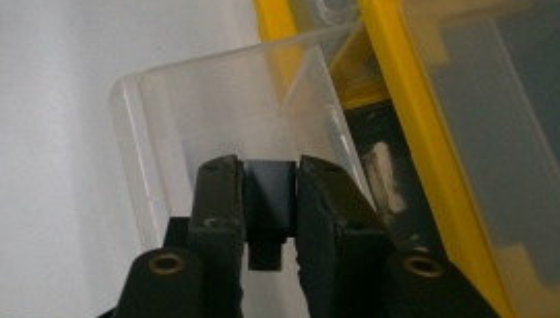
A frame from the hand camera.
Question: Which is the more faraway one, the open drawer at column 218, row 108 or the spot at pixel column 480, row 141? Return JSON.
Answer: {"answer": "open drawer at column 218, row 108"}

